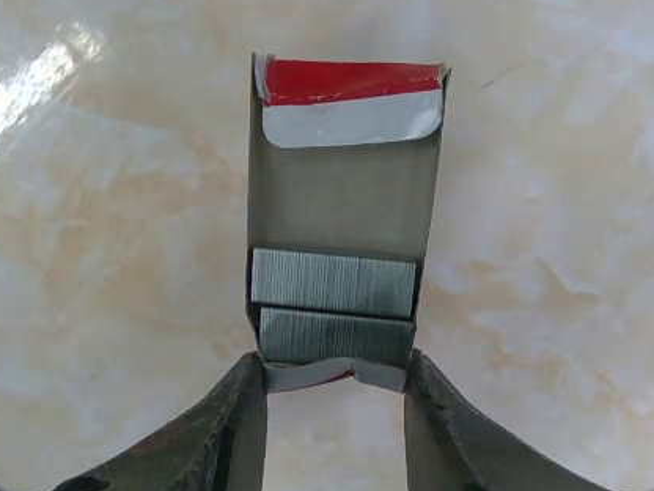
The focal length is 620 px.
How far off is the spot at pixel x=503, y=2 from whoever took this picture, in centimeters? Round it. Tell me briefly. The distance from the camera to the spot at pixel x=503, y=2 is 17 centimeters.
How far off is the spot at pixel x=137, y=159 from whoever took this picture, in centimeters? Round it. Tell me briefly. The distance from the camera to the spot at pixel x=137, y=159 is 15 centimeters.
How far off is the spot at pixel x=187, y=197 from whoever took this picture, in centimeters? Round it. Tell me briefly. The distance from the camera to the spot at pixel x=187, y=197 is 16 centimeters.
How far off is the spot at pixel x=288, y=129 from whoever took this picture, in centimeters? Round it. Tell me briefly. The distance from the camera to the spot at pixel x=288, y=129 is 13 centimeters.
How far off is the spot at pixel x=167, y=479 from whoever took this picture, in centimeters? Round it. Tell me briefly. The distance from the camera to the spot at pixel x=167, y=479 is 8 centimeters.
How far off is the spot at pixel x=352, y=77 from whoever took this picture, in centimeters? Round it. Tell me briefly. The distance from the camera to the spot at pixel x=352, y=77 is 13 centimeters.
